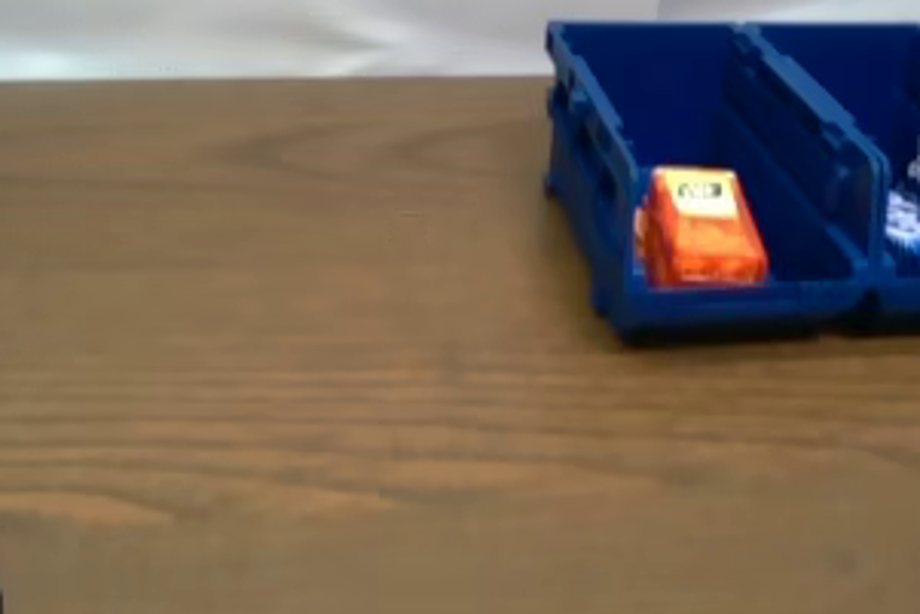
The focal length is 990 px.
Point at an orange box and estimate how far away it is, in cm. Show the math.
Position in the image: (698, 233)
Edge pixels: (637, 227), (756, 227)
Apparent size = 756 - 637 = 119 px
True size ≈ 4.7 cm
Depth = focal length · true size / apparent size = 990 · 4.7 / 119 = 39.1 cm
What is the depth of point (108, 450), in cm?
34.5
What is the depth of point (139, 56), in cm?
58.9
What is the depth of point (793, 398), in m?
0.382
